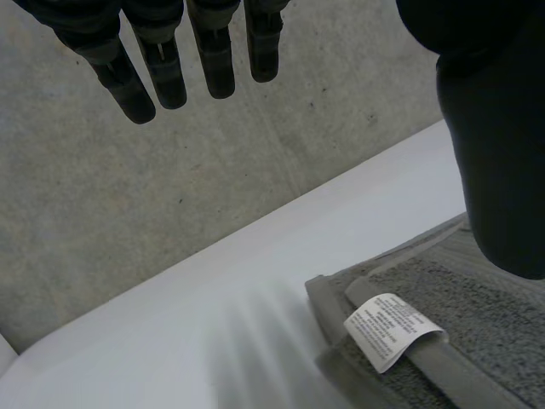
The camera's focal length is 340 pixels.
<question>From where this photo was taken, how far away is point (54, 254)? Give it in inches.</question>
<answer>Relative to the camera, point (54, 254) sits at a depth of 22.0 in.</answer>
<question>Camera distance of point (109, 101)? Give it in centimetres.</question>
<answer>The estimated depth of point (109, 101) from the camera is 55.0 cm.</answer>
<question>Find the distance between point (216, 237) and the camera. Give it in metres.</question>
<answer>From the lens, point (216, 237) is about 0.631 m away.</answer>
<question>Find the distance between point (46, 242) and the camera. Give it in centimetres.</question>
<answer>From the viewpoint of this photo, point (46, 242) is 55.4 cm away.</answer>
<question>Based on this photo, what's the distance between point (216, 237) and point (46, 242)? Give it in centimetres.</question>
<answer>The estimated distance from point (46, 242) to point (216, 237) is 28.3 cm.</answer>
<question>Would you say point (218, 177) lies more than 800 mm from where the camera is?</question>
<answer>no</answer>
